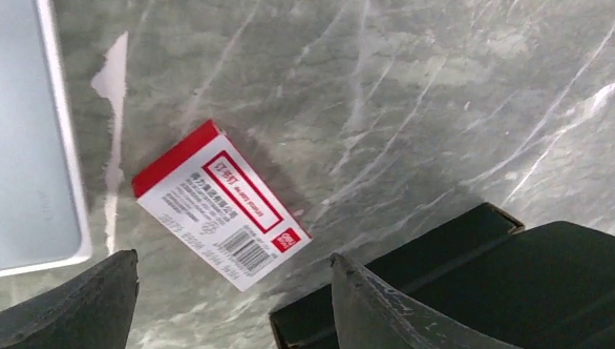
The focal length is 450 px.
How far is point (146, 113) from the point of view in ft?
0.489

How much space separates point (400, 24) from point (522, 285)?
0.385 feet

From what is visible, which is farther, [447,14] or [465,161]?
[465,161]

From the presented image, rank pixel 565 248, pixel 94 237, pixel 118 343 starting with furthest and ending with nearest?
pixel 565 248
pixel 94 237
pixel 118 343

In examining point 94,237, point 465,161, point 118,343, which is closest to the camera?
point 118,343

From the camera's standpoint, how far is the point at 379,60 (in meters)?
0.179

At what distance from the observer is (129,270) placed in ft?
0.443

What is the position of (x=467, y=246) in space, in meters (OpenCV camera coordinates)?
(0.077, 0.036, 0.230)

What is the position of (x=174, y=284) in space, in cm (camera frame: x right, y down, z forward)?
(-5.9, 4.8, 19.2)

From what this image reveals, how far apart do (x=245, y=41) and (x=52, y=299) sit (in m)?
0.099

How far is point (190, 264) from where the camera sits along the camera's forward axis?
190 millimetres

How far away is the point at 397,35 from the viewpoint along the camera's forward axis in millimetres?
177

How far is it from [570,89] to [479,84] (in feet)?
0.193

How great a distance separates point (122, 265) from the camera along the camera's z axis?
0.411ft

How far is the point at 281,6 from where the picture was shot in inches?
5.98

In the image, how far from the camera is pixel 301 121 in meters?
0.178

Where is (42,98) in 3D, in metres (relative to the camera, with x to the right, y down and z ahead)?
(-0.069, -0.020, 0.112)

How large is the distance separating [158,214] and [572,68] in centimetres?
19.9

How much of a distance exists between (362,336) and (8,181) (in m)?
0.104

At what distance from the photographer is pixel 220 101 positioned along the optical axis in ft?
0.522

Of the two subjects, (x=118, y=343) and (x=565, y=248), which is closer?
(x=118, y=343)

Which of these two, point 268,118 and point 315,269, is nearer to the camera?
point 268,118

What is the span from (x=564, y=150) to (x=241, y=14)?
0.647 feet
